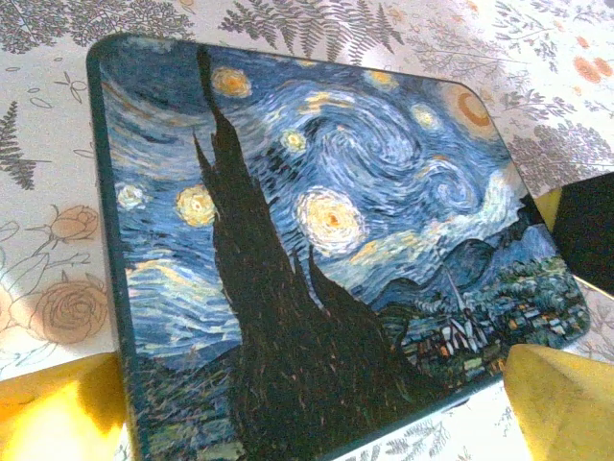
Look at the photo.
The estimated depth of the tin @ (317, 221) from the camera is 11.4cm.
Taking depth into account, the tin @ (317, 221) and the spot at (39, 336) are 12.3cm apart.
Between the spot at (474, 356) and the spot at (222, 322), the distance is 7.9cm.
